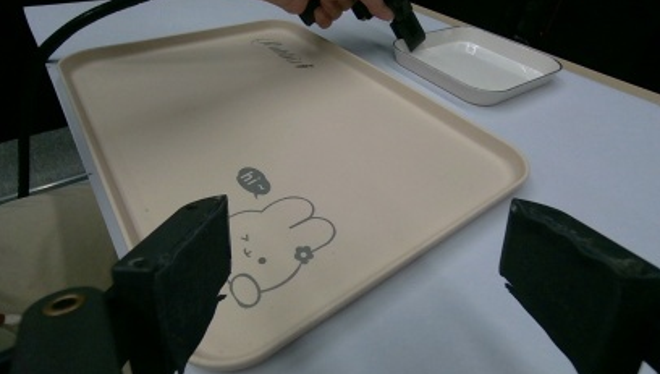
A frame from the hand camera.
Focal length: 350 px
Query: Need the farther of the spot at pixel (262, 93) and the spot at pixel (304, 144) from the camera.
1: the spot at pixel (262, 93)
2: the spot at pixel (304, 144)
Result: 1
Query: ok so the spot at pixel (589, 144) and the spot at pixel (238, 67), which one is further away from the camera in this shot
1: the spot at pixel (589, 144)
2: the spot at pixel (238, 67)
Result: 2
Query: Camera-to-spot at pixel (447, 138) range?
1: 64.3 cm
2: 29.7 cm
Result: 2
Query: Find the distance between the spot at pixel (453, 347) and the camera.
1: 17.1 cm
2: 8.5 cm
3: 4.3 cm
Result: 1
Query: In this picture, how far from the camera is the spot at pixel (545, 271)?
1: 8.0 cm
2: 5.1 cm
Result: 1
